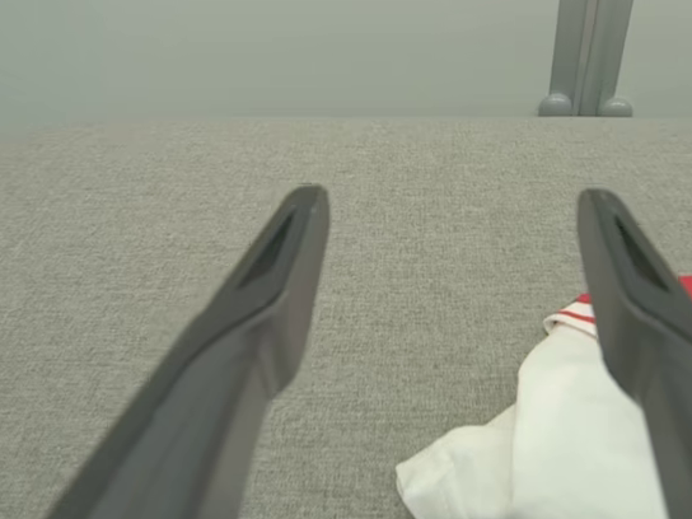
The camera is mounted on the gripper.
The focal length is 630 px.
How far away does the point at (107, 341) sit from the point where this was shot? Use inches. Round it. ~11 inches
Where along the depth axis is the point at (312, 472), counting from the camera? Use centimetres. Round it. ~22 centimetres
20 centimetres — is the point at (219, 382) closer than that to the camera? yes
